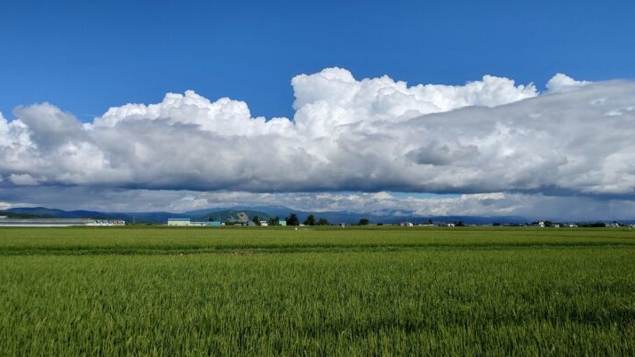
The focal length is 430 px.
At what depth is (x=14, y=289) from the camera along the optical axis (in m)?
10.7

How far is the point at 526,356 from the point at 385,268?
11.5 metres

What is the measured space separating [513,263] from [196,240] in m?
32.9

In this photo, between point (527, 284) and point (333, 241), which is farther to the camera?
point (333, 241)

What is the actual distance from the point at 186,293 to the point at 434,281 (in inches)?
281

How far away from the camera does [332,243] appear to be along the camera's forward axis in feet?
137

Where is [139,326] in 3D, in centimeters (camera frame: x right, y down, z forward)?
(-288, 239, 694)

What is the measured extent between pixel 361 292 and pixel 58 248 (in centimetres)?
3164

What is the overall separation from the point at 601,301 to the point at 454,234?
63.3 meters

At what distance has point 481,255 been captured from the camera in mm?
25942

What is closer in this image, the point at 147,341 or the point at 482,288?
the point at 147,341

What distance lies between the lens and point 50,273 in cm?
1509

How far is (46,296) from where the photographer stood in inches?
392

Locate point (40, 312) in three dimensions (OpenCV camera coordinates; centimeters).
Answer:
(-524, 253, 800)

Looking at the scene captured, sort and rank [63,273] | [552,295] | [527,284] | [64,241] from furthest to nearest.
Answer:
1. [64,241]
2. [63,273]
3. [527,284]
4. [552,295]

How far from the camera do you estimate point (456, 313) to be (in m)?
8.44

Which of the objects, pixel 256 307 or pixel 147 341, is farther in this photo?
pixel 256 307

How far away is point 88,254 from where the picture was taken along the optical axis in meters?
28.4

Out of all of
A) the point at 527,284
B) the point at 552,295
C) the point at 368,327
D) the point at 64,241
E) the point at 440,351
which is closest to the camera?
the point at 440,351

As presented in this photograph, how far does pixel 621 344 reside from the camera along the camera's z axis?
6.23m

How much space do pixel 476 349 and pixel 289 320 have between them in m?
3.00

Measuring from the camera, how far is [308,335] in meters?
6.57

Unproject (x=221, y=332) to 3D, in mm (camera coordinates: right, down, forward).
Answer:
(-1446, 2306, 6496)
